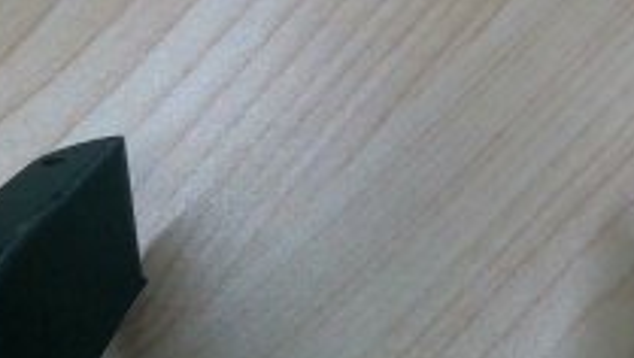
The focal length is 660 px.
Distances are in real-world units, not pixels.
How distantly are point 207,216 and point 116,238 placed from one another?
0.02m

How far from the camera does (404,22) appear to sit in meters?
0.12

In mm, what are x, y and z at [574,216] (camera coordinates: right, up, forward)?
(41, -6, 101)

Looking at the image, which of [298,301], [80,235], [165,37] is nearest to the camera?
[80,235]

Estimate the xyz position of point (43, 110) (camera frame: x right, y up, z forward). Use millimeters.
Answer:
(-47, 12, 115)

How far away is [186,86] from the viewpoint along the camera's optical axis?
115 millimetres

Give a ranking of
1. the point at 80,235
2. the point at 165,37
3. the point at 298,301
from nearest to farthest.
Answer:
the point at 80,235, the point at 298,301, the point at 165,37

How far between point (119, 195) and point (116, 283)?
11 millimetres

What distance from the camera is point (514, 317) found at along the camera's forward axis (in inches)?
3.76

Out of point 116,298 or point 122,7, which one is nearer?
point 116,298

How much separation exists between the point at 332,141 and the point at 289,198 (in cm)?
1.2

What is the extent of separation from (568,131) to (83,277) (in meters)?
0.08

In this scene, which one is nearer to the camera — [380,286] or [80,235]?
[80,235]

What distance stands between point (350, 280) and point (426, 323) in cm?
1.3

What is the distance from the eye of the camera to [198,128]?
0.11 m

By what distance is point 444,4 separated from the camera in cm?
12.0

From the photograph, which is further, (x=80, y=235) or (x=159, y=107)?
(x=159, y=107)

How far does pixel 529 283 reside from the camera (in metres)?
0.10

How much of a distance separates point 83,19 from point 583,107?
0.09 meters

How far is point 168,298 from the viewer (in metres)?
0.10

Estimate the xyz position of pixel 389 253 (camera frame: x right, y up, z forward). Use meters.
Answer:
(0.011, -0.011, 0.101)

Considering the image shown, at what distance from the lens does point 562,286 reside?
97 millimetres

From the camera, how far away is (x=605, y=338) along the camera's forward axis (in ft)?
0.31
